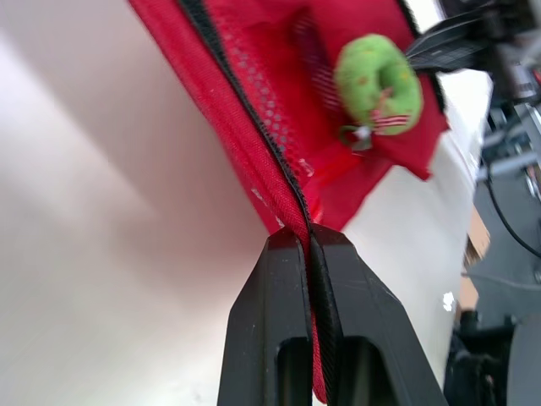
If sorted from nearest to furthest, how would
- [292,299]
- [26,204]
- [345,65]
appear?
[292,299]
[26,204]
[345,65]

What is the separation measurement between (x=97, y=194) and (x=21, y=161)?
0.026 meters

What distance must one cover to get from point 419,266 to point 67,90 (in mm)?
270

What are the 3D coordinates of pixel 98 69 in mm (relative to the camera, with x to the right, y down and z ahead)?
(-72, -57, 135)

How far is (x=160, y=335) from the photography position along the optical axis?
127 mm

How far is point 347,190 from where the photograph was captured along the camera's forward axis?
0.214m

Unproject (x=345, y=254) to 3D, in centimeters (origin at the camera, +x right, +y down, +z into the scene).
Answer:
(1.6, 1.1, 7.4)

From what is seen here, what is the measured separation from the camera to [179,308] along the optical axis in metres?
0.135

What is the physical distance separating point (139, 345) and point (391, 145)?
0.583 feet

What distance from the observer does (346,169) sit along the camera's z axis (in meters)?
0.215

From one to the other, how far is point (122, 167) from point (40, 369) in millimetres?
74

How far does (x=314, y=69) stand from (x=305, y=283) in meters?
0.179

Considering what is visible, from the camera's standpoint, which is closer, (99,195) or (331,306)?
(331,306)

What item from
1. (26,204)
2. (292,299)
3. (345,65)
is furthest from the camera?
(345,65)

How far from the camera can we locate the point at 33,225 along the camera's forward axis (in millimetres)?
107

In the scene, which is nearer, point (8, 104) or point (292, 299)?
point (292, 299)

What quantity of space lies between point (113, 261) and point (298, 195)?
78 mm

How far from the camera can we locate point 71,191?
118 millimetres

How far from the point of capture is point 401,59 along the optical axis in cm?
18.8

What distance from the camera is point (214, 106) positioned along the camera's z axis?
0.085 metres

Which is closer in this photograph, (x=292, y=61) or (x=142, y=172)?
(x=142, y=172)

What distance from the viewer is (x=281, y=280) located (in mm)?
67

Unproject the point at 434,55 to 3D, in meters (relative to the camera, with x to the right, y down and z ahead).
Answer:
(0.110, -0.102, 0.220)
